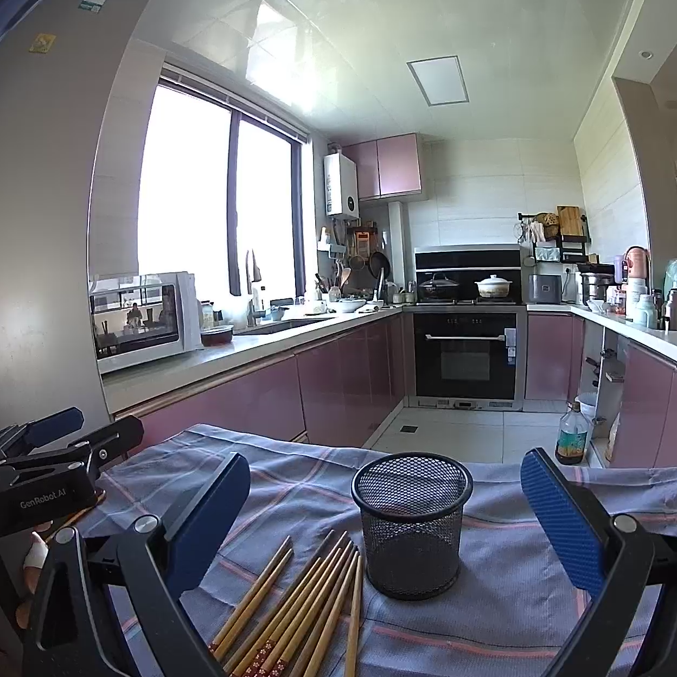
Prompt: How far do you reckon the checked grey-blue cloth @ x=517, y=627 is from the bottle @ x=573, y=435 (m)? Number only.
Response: 1.65

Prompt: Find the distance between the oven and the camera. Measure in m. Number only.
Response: 2.41

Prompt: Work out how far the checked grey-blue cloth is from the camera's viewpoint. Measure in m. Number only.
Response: 0.17

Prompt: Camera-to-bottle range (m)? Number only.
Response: 1.54

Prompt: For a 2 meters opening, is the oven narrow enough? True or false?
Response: true

